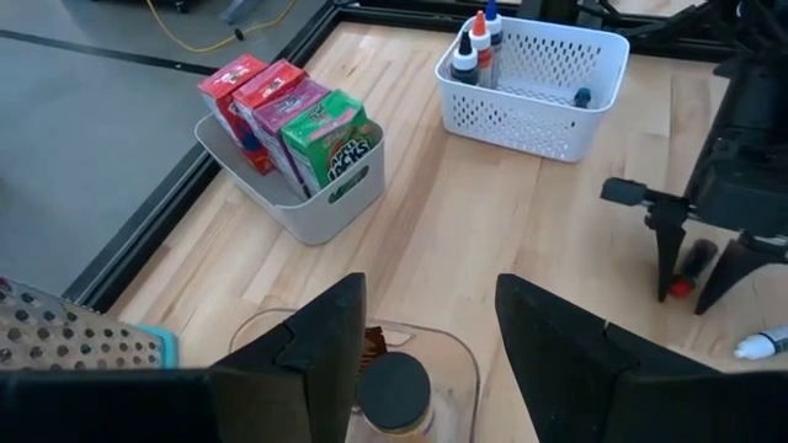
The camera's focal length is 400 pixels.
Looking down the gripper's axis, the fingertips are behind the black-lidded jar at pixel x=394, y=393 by 94 mm.
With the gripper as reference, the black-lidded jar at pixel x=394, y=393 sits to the left.
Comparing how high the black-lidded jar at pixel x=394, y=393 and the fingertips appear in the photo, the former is lower.
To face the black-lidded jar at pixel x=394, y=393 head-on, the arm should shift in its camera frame down.
